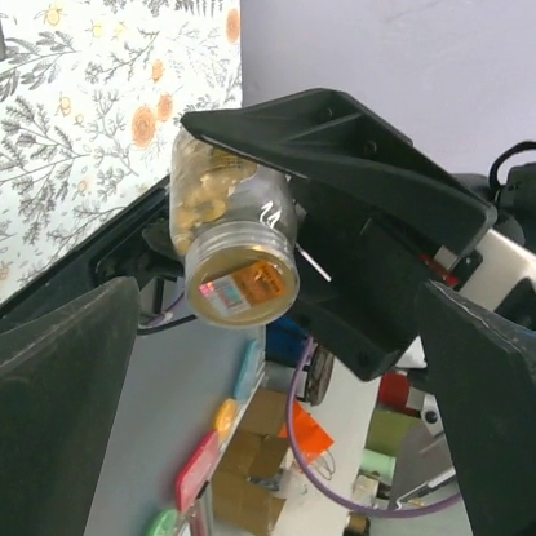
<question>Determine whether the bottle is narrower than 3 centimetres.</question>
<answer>Nope</answer>
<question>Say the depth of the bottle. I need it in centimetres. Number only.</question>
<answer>17.7</answer>
